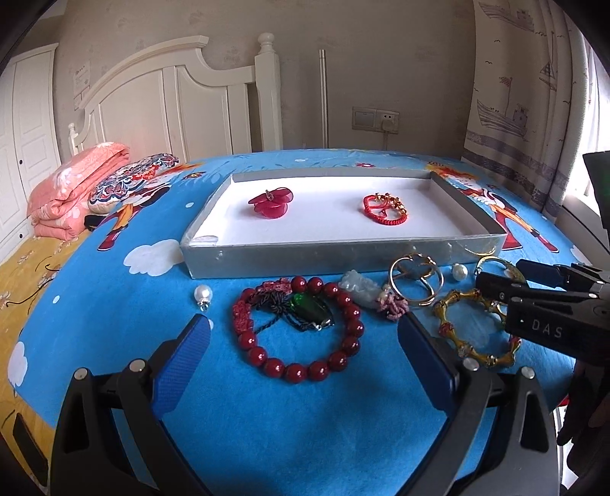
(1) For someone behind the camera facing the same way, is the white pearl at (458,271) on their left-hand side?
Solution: no
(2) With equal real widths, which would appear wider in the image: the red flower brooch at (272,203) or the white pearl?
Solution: the white pearl
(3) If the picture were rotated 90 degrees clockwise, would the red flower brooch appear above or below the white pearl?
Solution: above
